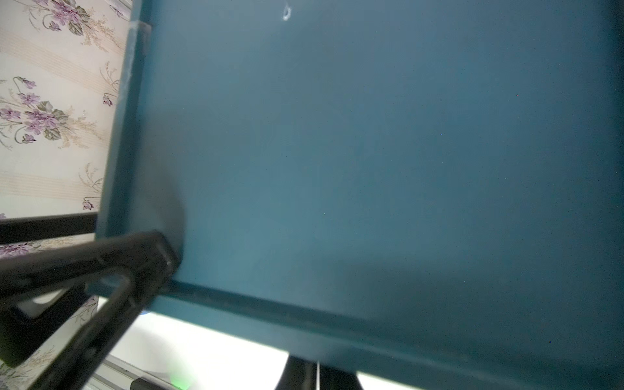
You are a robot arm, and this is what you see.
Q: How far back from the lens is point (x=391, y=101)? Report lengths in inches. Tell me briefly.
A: The distance from the camera to point (x=391, y=101) is 2.7 in.
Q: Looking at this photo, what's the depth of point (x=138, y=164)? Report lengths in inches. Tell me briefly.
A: Looking through the camera, point (x=138, y=164) is about 3.9 in away.
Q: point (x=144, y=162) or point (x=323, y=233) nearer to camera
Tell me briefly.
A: Of point (x=144, y=162) and point (x=323, y=233), the camera is closer to point (x=323, y=233).
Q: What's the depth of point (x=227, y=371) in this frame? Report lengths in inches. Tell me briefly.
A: Looking through the camera, point (x=227, y=371) is about 12.3 in away.
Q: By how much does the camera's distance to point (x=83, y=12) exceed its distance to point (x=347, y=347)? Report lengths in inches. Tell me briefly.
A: Compared with point (x=347, y=347), point (x=83, y=12) is farther from the lens by 17.2 in.
